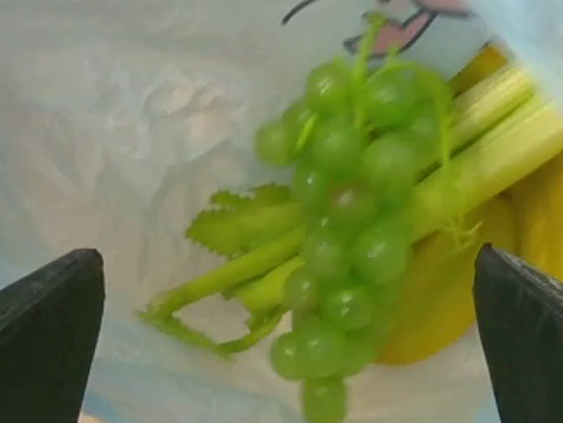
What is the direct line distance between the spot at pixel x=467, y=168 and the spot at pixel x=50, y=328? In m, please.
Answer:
0.179
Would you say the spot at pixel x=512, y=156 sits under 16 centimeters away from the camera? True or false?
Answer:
False.
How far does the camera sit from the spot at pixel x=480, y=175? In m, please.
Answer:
0.253
